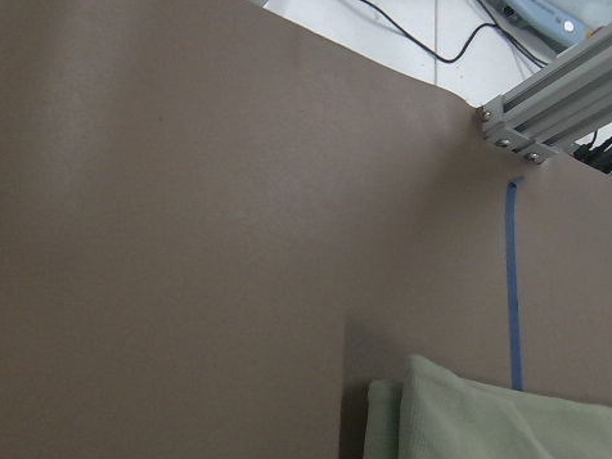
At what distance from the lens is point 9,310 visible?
0.278 metres

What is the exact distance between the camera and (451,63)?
0.667m

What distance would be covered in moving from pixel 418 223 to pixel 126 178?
0.659 ft

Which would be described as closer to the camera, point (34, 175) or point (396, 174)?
point (34, 175)

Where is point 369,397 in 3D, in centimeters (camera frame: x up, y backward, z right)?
(-9.8, -34.6, 3.7)

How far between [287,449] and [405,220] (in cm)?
17.5

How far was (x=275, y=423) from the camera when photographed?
0.321 m

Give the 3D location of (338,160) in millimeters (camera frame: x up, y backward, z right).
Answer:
(47, -403, 22)

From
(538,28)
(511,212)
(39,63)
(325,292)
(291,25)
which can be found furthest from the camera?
(538,28)

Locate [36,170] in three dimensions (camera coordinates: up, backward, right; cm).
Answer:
(3.0, -30.5, -13.6)

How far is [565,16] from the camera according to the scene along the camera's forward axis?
2.489 feet

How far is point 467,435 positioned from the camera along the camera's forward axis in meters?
0.376

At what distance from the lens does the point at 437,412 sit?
1.188 ft

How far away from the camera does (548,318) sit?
453 mm

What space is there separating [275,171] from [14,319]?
0.169 metres

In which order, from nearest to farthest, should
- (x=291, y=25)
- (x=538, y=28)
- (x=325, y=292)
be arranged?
(x=325, y=292)
(x=291, y=25)
(x=538, y=28)

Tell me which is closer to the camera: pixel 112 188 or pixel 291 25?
pixel 112 188

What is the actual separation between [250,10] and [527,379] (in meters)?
0.322

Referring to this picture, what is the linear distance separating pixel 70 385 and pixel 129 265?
0.065 metres

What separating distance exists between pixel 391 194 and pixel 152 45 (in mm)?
183

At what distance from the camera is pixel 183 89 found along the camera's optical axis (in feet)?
1.188

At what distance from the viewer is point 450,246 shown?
1.404ft
